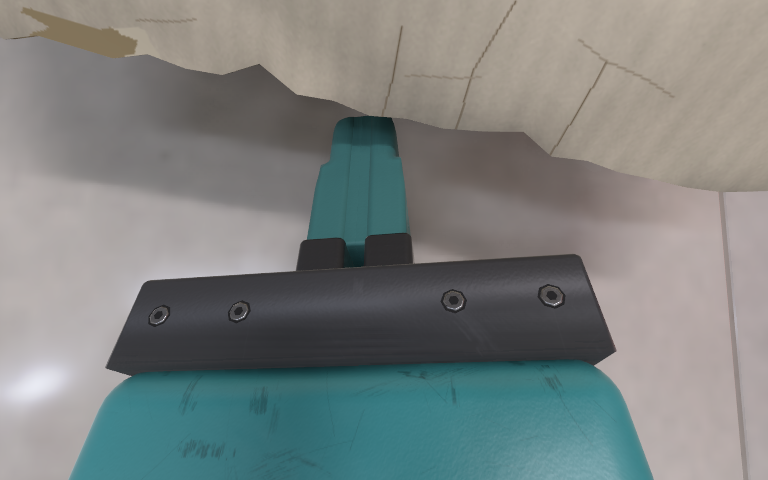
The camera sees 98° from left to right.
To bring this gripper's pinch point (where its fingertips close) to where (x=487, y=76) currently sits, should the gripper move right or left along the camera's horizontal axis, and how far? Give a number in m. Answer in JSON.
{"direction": "right", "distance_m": 0.029}

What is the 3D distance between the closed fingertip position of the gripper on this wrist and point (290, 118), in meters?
0.074

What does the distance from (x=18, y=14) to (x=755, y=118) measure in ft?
0.601

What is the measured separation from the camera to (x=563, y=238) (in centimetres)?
17.9

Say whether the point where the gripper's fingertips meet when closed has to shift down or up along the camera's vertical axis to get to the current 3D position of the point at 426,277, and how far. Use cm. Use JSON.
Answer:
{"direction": "down", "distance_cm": 3.9}

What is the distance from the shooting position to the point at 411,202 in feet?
0.576

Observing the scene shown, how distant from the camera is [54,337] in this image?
0.514 ft

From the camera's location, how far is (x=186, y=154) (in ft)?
0.560

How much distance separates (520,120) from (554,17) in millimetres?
22

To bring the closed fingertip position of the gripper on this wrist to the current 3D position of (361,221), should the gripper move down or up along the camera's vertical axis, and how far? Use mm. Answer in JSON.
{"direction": "down", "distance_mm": 27}

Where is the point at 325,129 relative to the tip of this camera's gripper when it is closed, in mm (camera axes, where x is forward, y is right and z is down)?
(49, -26, -27)

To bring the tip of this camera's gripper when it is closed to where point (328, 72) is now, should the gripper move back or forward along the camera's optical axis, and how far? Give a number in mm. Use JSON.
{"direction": "back", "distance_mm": 42}

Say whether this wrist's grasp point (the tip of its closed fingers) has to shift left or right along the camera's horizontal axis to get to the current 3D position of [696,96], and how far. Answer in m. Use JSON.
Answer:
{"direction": "right", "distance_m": 0.079}

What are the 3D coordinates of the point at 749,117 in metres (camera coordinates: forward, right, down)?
(0.083, 0.091, -0.030)

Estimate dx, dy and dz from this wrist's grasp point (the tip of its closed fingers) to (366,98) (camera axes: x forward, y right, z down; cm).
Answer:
(-3.9, 0.0, -0.6)

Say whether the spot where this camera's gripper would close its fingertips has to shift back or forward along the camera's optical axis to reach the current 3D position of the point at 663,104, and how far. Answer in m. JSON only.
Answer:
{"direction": "back", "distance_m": 0.046}

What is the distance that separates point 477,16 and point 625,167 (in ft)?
0.185

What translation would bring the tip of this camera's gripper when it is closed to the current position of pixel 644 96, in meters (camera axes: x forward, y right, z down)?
(-0.048, 0.067, -0.003)

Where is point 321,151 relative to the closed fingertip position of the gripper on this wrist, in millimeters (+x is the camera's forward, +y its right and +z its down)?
(48, -28, -15)

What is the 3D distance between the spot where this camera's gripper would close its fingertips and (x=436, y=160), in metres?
0.062
